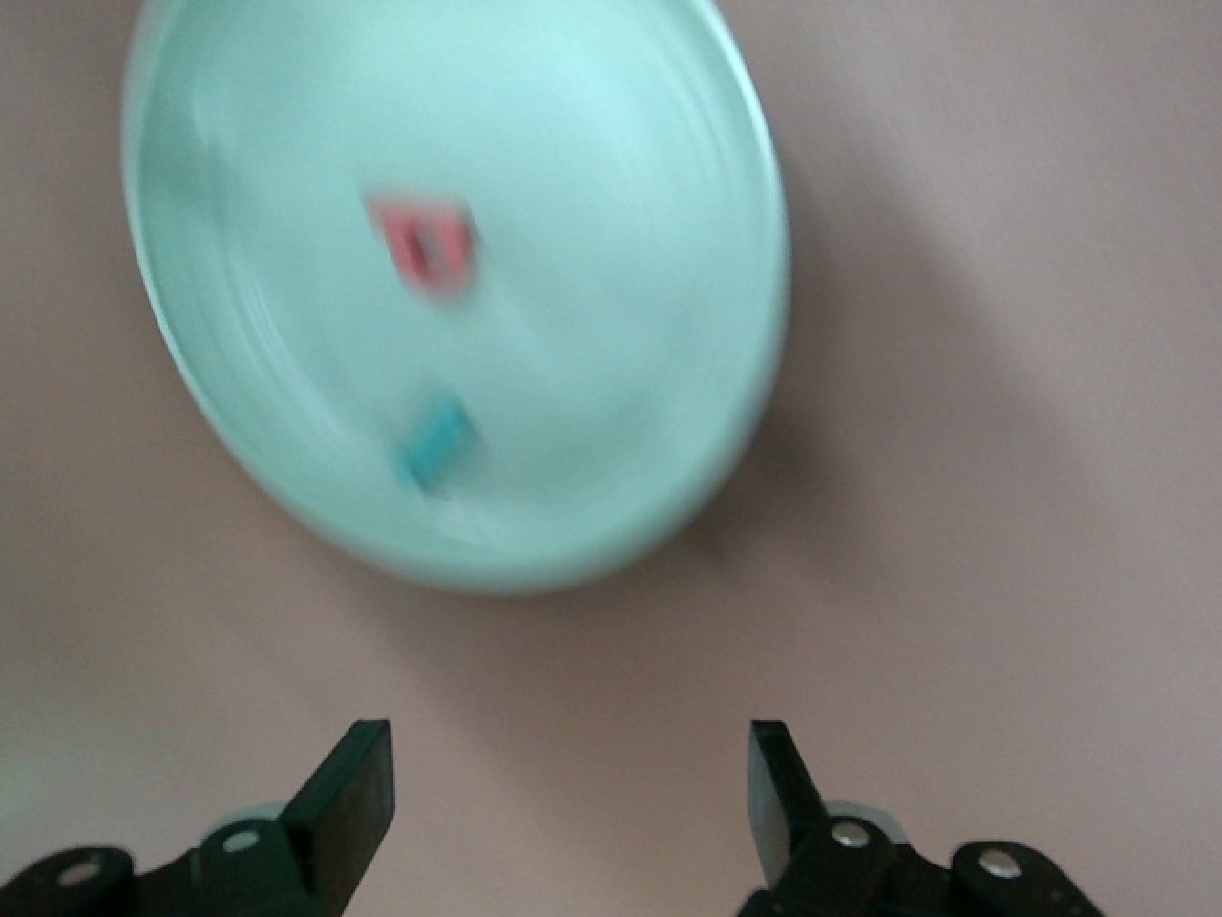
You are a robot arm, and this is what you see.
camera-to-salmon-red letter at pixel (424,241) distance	230 millimetres
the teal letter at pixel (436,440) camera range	253 millimetres
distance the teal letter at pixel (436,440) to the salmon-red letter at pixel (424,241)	65 millimetres
